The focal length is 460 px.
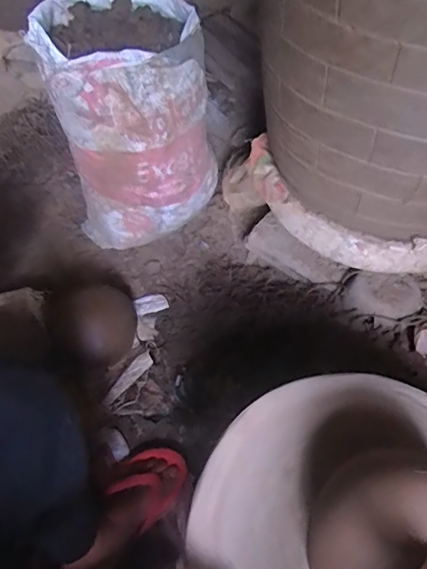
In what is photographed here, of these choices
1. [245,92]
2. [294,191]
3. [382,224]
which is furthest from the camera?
[245,92]

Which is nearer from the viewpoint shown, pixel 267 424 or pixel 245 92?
pixel 267 424

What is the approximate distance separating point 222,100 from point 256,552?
41.40 inches

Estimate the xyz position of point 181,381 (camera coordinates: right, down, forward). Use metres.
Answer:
(-0.056, 0.167, 0.792)

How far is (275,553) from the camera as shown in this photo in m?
0.41

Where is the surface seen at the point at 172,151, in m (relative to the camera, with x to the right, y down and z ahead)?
(-0.076, -0.242, 0.865)

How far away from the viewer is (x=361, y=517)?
0.35m

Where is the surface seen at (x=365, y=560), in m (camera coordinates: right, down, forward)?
(0.112, 0.204, 0.332)

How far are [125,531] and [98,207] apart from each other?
62.2 cm

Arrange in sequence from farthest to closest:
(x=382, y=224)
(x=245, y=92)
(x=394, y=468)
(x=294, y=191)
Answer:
(x=245, y=92), (x=294, y=191), (x=382, y=224), (x=394, y=468)

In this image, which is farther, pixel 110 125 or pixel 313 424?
pixel 110 125

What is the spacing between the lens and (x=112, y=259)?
1.00 meters

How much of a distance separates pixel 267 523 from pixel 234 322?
1.487 feet

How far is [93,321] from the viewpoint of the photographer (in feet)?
2.62

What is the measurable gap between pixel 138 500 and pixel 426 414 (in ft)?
1.36

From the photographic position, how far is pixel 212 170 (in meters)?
1.02

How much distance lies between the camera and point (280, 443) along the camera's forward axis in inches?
18.46

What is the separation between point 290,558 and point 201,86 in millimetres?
751

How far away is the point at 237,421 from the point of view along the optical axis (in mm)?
482

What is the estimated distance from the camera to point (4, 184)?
1.15 m

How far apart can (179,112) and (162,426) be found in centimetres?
53.8

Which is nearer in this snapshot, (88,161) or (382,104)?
(382,104)

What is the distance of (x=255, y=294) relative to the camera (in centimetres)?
87.7
